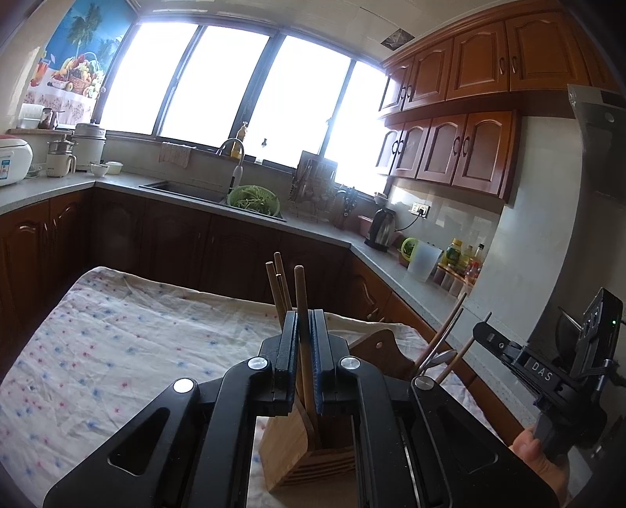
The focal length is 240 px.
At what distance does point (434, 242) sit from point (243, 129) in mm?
1445

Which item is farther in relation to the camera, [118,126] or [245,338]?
[118,126]

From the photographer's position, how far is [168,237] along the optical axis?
1.06 m

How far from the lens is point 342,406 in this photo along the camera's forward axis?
68 mm

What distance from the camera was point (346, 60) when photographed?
1.52 metres

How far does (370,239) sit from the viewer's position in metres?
1.32

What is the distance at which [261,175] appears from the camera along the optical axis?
1554 millimetres

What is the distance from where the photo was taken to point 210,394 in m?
0.07

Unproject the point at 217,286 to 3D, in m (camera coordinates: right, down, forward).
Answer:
(-0.435, 0.156, 1.199)

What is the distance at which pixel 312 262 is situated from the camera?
1.24m

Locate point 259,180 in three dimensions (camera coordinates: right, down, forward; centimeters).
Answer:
(-28.2, -51.4, 155.8)

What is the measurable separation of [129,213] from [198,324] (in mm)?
959

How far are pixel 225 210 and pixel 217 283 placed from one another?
384mm

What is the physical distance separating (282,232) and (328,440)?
105.1cm

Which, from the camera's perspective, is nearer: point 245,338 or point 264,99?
point 245,338

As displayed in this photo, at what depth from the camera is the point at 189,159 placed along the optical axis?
1418mm

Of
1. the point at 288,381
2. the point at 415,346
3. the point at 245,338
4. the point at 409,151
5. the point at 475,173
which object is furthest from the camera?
the point at 409,151
